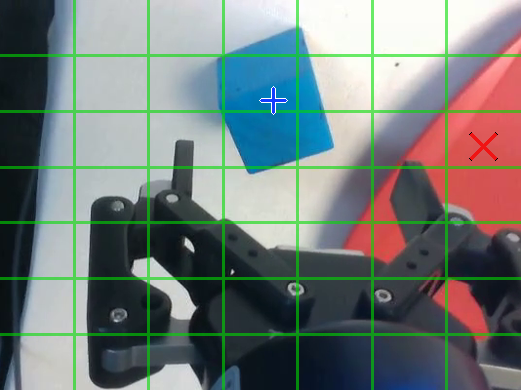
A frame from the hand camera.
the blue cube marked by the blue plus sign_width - 50 mm.
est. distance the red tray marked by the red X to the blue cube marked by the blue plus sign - 160 mm.
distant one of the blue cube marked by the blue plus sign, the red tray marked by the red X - The red tray.
